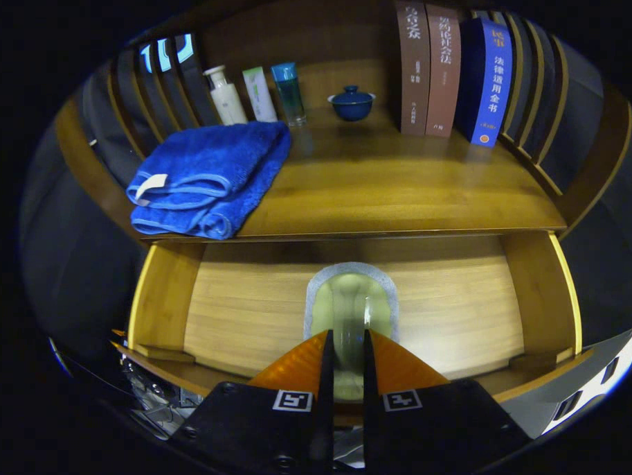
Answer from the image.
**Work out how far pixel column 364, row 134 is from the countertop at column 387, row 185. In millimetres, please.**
132 mm.

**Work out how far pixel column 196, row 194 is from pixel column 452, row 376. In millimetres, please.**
363 mm.

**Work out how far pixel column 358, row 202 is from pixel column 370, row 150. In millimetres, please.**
105 mm.

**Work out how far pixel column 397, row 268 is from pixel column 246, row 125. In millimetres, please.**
285 mm.

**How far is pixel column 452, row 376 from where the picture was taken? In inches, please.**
7.1 in.

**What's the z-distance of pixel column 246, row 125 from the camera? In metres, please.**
0.238 m.

